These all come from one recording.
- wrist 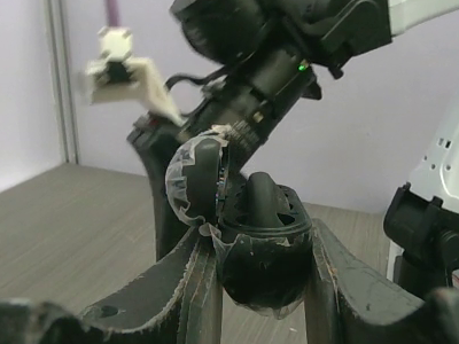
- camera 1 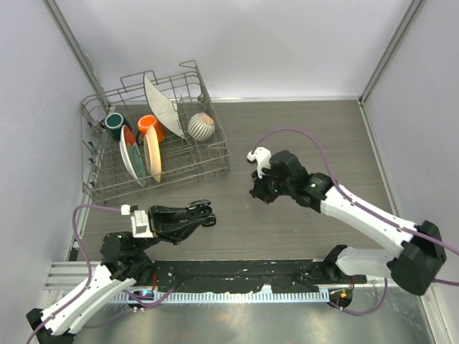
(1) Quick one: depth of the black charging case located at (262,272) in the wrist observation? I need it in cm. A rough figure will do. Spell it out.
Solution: ten centimetres
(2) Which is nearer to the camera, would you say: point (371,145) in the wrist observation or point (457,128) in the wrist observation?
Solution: point (457,128) in the wrist observation
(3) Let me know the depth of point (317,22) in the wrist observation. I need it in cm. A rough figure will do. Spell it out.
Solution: thirty-three centimetres
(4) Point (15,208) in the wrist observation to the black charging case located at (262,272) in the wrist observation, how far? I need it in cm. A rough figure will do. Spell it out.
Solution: eighty-two centimetres
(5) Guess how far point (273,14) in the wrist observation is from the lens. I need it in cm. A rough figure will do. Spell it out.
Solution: thirty-two centimetres
